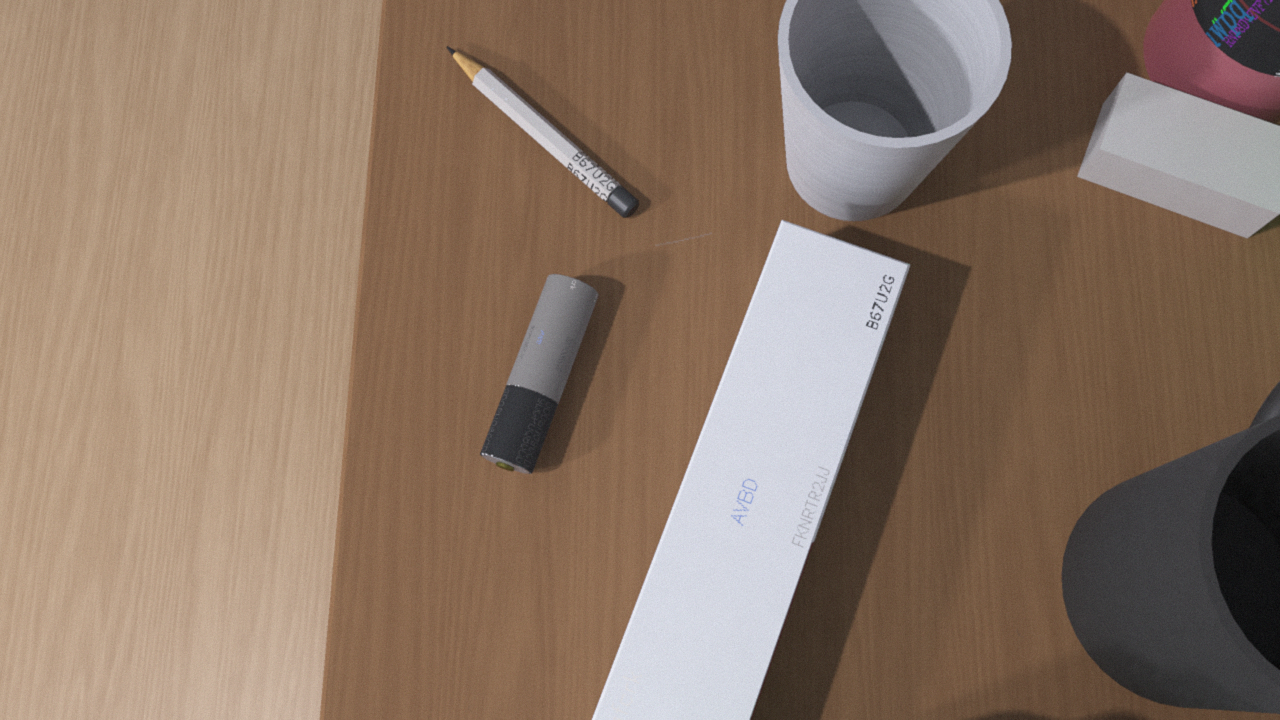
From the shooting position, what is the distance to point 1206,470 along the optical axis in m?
0.296

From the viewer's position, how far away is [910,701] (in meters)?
0.377

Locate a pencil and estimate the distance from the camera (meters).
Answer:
[549, 136], 0.421 meters

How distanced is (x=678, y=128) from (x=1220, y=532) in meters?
0.226

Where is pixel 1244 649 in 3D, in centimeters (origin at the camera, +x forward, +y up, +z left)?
(27.9, -6.8, -14.1)

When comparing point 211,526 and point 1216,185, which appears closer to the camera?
point 1216,185

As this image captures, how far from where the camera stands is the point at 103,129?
135.5 centimetres

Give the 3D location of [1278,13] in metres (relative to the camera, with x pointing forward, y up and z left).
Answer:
(0.359, 0.104, -0.192)

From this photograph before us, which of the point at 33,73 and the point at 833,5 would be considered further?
the point at 33,73

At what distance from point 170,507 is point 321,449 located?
0.165 metres

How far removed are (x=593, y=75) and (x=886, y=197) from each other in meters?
0.119

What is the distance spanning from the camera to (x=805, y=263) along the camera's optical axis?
1.238 feet

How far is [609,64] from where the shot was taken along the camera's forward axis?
1.431ft

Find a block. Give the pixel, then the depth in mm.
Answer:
(1186, 156), 397 mm

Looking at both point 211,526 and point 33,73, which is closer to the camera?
point 211,526

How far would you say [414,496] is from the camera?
39.7 centimetres

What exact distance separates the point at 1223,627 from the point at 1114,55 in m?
0.233

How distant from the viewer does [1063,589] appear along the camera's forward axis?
0.383m

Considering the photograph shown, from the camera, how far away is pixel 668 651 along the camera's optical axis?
13.70 inches
